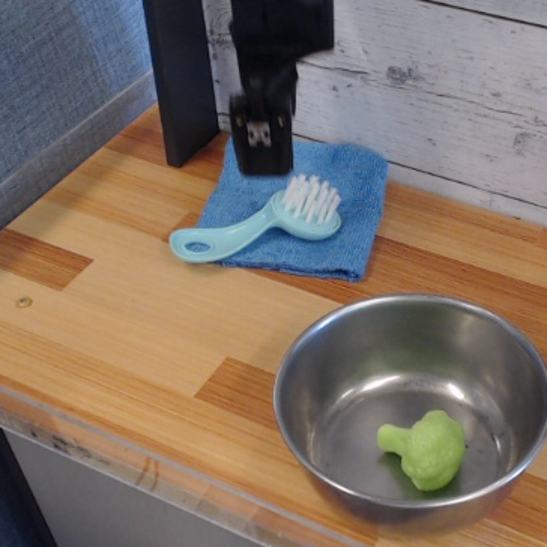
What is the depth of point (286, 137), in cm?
44.1
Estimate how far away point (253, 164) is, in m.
0.464
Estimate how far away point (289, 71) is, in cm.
49.4
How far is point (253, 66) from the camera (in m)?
0.423
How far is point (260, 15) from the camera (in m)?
0.423
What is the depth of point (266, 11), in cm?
42.1
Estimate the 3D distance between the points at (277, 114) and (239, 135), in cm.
2.2
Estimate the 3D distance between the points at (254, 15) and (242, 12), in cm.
0.6
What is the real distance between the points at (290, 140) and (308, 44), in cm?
4.6
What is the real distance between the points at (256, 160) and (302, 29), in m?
0.070
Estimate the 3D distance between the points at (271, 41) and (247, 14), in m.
0.017
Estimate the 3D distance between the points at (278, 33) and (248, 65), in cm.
2.2
